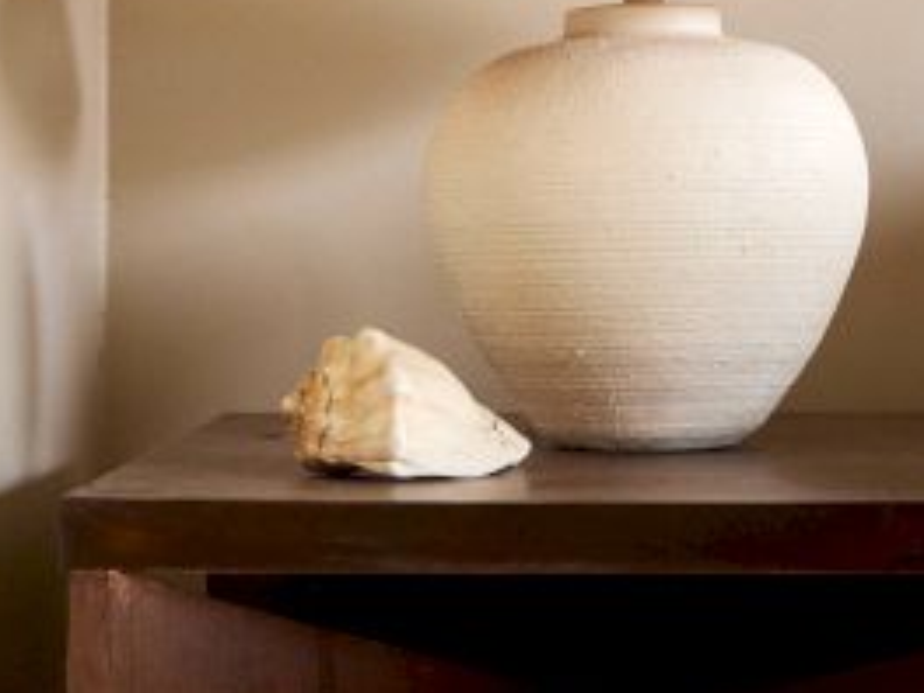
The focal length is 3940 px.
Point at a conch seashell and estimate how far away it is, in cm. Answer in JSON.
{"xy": [393, 414], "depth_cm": 221.6}
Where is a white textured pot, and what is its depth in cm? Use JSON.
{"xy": [649, 225], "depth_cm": 234.9}
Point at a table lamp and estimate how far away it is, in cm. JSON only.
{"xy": [645, 103], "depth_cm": 235.9}
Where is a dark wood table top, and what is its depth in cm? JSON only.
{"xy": [694, 509], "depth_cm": 213.4}
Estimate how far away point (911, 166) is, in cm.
283.8
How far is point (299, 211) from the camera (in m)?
2.858
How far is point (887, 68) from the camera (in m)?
2.834
